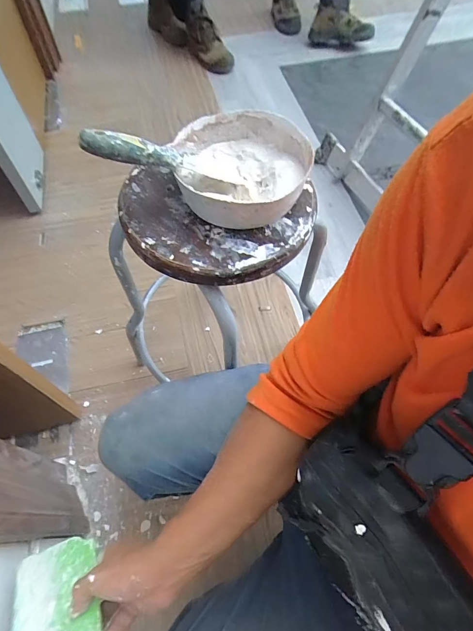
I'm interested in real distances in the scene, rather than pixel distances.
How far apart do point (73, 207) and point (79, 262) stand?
0.726ft

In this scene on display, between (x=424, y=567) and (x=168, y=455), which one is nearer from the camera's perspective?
(x=424, y=567)

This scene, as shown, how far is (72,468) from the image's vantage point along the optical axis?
73.1 cm

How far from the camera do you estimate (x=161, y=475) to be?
457mm

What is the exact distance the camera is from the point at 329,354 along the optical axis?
29.4cm

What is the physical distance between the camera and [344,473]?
219mm

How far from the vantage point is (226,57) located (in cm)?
138.4

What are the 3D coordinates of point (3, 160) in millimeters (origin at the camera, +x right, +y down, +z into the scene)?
(-623, -409, 969)

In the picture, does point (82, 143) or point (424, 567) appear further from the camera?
point (82, 143)

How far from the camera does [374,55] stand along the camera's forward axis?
1563 millimetres

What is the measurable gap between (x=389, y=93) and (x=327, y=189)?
0.264 meters

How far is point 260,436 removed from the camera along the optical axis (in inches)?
13.81

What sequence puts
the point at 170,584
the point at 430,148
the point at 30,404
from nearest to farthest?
1. the point at 430,148
2. the point at 170,584
3. the point at 30,404

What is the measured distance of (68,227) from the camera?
1.101 m

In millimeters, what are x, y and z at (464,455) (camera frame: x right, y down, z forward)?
(117, 72, 178)

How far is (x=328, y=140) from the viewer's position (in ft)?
3.893

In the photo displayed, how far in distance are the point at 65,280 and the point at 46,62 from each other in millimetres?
986

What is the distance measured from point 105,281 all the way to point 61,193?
392 mm

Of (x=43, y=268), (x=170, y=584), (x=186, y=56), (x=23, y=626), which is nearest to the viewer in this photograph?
(x=170, y=584)

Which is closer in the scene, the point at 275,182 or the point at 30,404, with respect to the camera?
the point at 275,182

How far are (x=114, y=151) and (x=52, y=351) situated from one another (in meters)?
0.651

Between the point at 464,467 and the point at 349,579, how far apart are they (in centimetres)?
12.2

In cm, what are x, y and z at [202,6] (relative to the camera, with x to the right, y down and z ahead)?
(-12.9, -114.8, 144.4)
